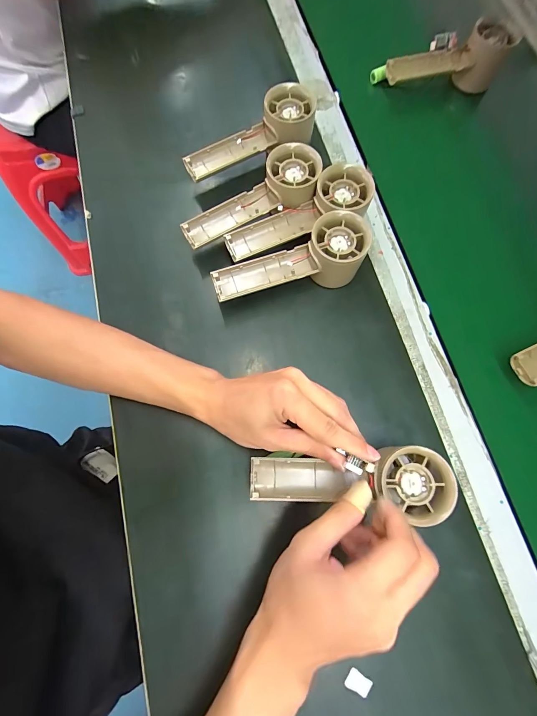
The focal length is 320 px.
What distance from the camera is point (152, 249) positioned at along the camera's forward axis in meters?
0.341

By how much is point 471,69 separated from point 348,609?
0.603 m

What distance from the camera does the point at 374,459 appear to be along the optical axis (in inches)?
9.25

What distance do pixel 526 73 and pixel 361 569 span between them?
63.5 centimetres

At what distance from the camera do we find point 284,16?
0.464 meters

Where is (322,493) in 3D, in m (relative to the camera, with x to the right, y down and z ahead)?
(0.045, 0.112, 0.266)

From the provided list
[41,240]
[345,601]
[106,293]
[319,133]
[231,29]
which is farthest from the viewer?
[41,240]

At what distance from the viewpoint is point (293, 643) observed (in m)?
0.204

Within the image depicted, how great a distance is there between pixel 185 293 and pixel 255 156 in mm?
185

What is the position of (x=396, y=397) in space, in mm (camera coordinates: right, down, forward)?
(126, 38, 315)

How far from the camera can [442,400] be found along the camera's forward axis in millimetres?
319

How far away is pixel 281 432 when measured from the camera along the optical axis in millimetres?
249

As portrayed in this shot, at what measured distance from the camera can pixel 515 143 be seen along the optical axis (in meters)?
0.485

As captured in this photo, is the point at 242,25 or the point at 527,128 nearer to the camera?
the point at 527,128

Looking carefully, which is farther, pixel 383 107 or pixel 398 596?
pixel 383 107

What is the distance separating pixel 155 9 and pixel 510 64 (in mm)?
533

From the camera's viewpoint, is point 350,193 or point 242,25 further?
point 242,25

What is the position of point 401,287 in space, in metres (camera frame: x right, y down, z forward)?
(0.147, -0.078, 0.350)

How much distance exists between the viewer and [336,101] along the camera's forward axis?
0.425 metres

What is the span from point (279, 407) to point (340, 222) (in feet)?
0.646

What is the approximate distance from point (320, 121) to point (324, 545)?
473mm

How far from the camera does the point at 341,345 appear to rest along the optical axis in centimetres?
33.0

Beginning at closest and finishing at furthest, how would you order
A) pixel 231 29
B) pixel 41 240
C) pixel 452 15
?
pixel 231 29
pixel 452 15
pixel 41 240
